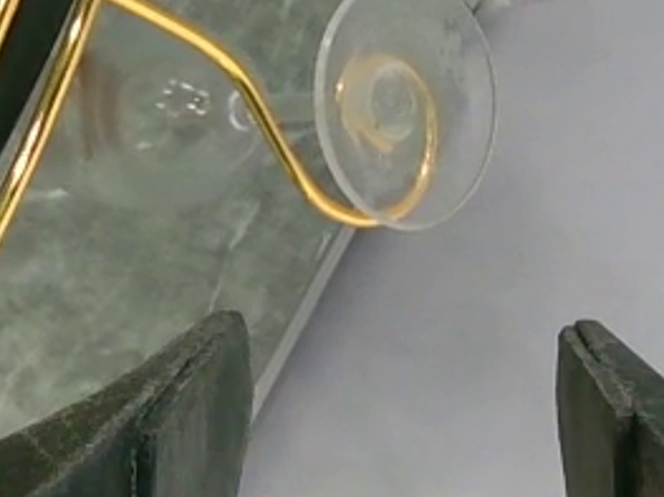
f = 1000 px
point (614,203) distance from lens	55 cm
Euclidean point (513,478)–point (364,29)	30 cm
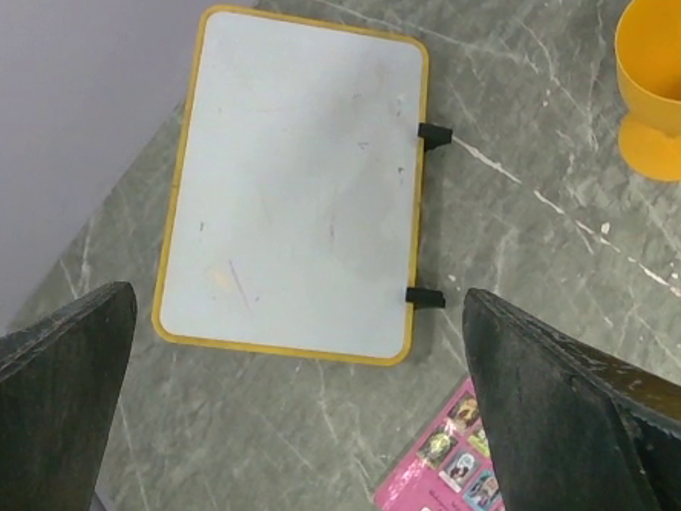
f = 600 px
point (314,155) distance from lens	52 cm
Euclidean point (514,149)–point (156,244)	39 cm
